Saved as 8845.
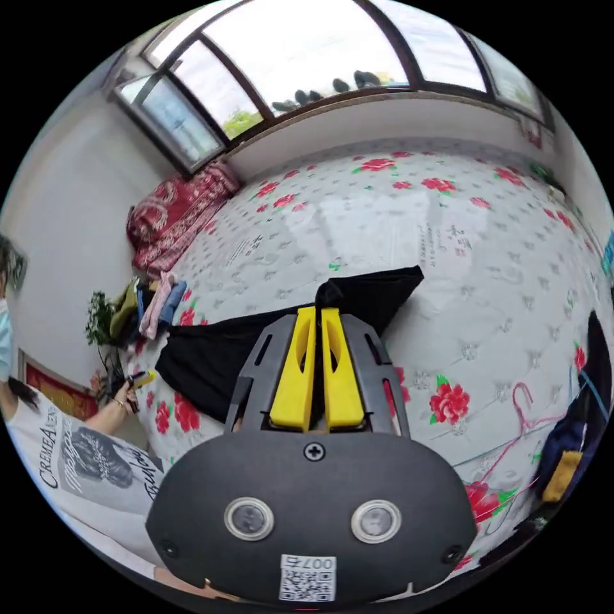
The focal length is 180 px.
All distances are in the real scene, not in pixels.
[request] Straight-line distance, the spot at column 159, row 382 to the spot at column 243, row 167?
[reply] 78.5 inches
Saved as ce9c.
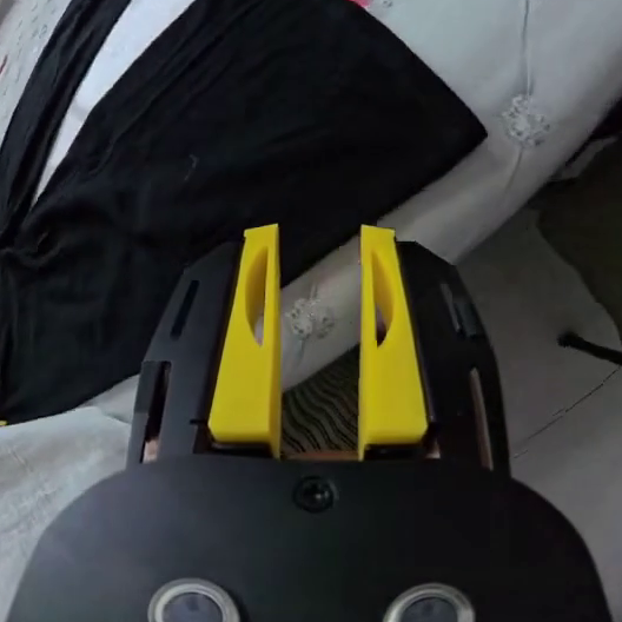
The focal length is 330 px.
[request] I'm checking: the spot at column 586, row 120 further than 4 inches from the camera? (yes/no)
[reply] Yes
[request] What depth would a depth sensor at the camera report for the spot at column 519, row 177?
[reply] 7.8 inches
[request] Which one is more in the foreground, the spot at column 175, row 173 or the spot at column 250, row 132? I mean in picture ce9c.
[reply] The spot at column 250, row 132
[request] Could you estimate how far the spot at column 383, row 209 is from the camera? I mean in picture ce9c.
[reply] 8.7 inches
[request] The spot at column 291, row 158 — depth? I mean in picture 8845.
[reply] 50.7 inches
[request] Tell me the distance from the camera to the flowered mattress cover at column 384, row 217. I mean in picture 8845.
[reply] 22.3 inches
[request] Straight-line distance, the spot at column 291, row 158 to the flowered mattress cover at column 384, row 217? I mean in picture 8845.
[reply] 53.3 inches
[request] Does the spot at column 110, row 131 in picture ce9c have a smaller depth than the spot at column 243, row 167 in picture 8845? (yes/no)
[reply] Yes
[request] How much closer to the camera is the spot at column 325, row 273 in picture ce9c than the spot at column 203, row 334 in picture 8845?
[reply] 15.1 inches
